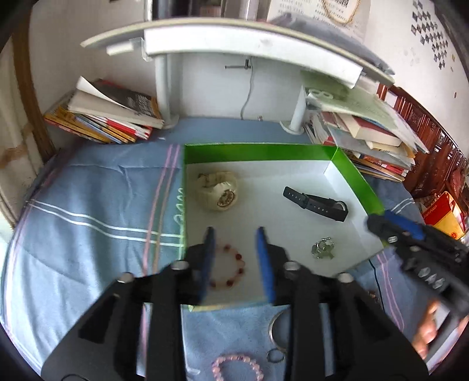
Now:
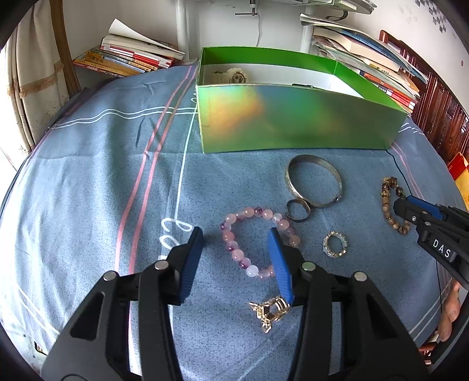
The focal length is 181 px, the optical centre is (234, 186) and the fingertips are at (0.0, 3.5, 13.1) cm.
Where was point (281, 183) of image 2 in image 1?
[265, 336]
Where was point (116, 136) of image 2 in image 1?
[103, 269]
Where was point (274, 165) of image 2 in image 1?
[259, 320]
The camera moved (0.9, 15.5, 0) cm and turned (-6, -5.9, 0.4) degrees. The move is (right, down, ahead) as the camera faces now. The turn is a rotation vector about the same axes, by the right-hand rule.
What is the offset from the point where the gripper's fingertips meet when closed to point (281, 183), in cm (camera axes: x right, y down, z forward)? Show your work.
Same point in image 1: (265, 336)
Lens distortion: too large to triangulate
Estimated depth ~ 16.0 cm
Right of the camera = (x - centre x) * depth / focal length = (281 - 234) * 16.0 / 181 = 4.2 cm
Down from the camera = (y - centre y) * depth / focal length = (183 - 186) * 16.0 / 181 = -0.3 cm
Offset = (right, down, depth) - fingertips = (4.2, -0.3, 16.0) - (0.0, 3.5, 13.1) = (4.2, -3.8, 2.9) cm
Is that point where the fingertips would close? no
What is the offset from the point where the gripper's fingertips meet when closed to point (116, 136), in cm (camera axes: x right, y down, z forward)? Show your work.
Same point in image 1: (103, 269)
Lens distortion: too large to triangulate
Estimated depth ~ 19.7 cm
Right of the camera ~ -15.8 cm
Down from the camera ~ -6.6 cm
Offset = (right, down, depth) - fingertips = (-15.8, -6.6, 19.7) - (0.0, 3.5, 13.1) = (-15.8, -10.1, 6.6) cm
Is that point where the fingertips would close? no
